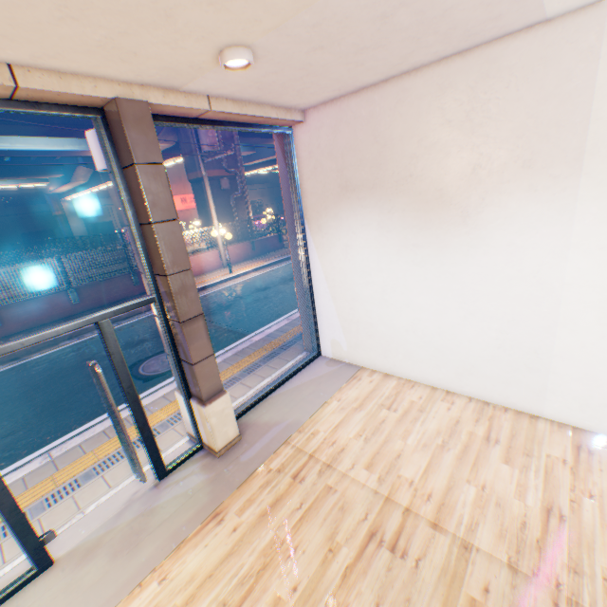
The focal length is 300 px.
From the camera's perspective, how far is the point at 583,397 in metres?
3.68

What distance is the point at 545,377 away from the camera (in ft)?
12.7

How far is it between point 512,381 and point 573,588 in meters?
2.22

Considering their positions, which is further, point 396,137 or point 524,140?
point 396,137

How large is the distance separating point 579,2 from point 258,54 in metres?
2.75

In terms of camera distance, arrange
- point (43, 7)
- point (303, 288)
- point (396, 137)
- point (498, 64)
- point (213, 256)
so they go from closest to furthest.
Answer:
point (43, 7), point (498, 64), point (396, 137), point (303, 288), point (213, 256)

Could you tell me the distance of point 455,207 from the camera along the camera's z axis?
3.85 metres

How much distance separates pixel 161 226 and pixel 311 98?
269 cm

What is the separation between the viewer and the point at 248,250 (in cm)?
1766

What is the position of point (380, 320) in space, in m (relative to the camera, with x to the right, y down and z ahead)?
(1.31, 0.28, 5.14)

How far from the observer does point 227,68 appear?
271 centimetres

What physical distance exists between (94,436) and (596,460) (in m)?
6.80

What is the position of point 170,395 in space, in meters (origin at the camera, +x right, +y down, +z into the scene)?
(-2.50, 1.73, 5.69)

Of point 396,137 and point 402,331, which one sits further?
point 402,331

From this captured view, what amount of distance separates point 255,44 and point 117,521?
502 cm

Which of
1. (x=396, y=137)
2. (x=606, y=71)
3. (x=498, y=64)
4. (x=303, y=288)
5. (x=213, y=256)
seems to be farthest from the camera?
(x=213, y=256)

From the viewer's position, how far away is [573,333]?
139 inches

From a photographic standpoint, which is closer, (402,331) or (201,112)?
(201,112)

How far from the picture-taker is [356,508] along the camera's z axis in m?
3.23

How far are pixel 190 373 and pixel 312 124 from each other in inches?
161

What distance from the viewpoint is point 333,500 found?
336 centimetres

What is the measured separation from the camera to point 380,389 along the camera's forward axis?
5.06m

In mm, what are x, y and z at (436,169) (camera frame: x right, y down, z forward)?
(1686, -1698, 3840)
